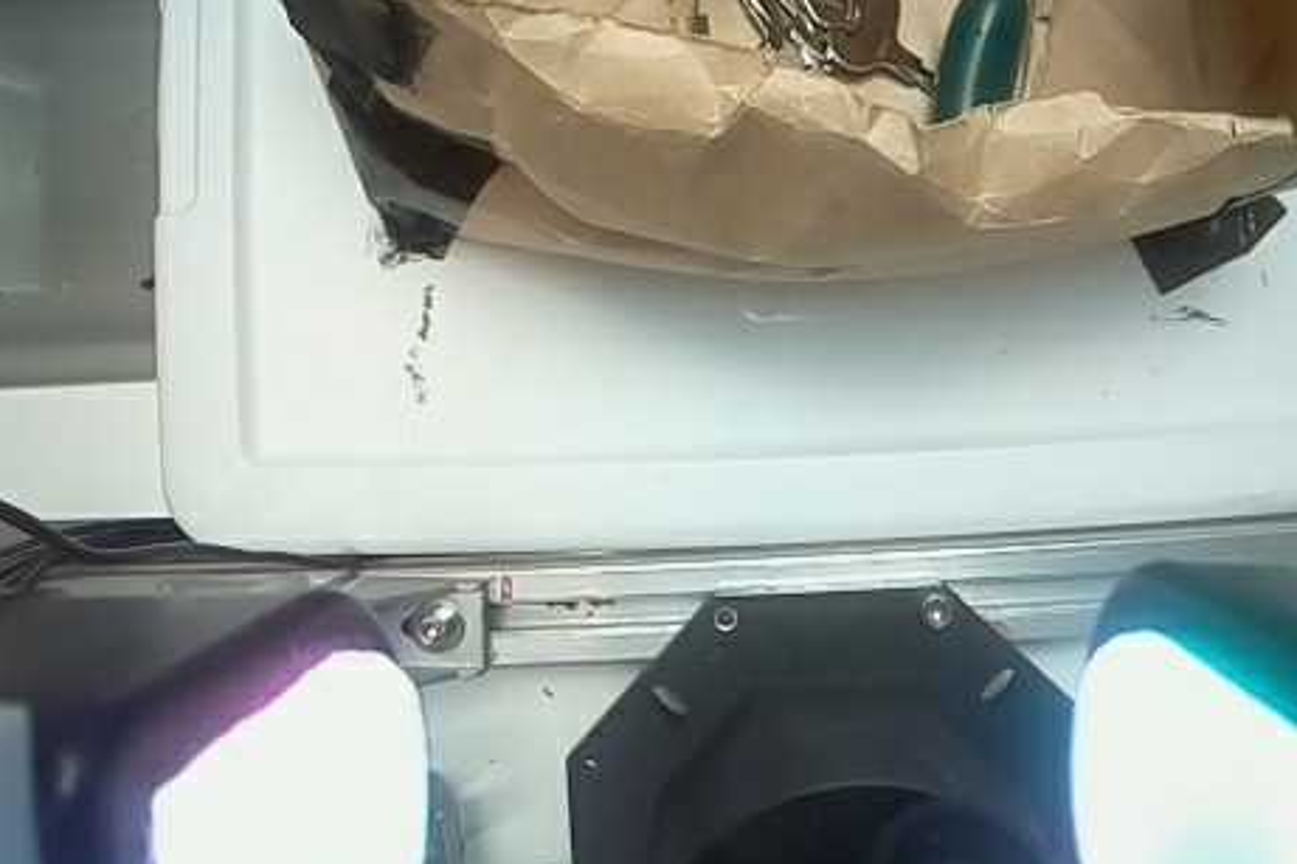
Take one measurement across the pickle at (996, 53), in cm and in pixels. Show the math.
True size ≈ 2.5 cm
Opposite edges: (943, 46), (1026, 58)
Size in the image = √((1026 - 943)² + (58 - 46)²) = 84 px
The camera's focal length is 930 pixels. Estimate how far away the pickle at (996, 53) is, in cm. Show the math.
Depth = focal length · true size / size in the image = 930 · 2.5 / 84 = 27.7 cm
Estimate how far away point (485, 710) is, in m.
0.275
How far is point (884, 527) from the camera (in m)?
0.274
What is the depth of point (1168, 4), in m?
0.279
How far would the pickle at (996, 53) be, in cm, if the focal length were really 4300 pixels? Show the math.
Depth = focal length · true size / size in the image = 4300 · 2.5 / 84 = 128.0 cm
